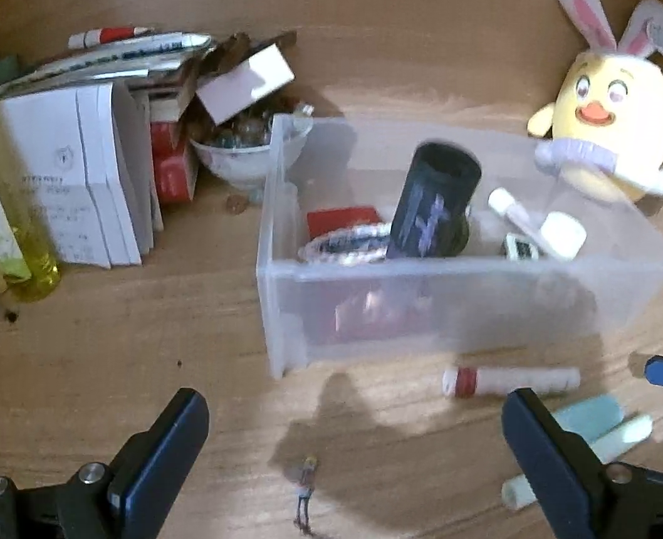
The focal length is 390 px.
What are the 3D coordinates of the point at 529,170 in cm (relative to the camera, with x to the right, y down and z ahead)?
(17.2, -9.0, 29.9)

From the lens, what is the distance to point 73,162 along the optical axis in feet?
0.630

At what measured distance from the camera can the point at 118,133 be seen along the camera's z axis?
7.63 inches

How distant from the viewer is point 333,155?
27.9 centimetres

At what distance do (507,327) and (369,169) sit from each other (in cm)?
16.0

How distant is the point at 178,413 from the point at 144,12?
34.3 centimetres

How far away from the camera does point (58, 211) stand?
21.6 centimetres

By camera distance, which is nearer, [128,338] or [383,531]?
[383,531]

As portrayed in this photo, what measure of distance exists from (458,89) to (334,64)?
5.56 inches

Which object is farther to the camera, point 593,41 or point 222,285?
point 593,41

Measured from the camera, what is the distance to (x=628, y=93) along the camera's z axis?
0.873 feet

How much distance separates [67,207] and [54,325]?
79mm

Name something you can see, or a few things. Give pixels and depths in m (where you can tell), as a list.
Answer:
- yellow bunny plush (613,133): 0.286 m
- dark tube (435,211): 0.134 m
- red cap (467,382): 0.182 m
- clear plastic bin (457,293)
- bowl (250,158): 0.279 m

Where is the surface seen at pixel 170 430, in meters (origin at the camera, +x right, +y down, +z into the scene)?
(-0.042, 0.040, 0.086)

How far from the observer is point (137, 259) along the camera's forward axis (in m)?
0.248

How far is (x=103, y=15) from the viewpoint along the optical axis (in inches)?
9.75

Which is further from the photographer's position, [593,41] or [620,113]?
[593,41]

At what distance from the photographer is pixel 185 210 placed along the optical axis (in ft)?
0.998
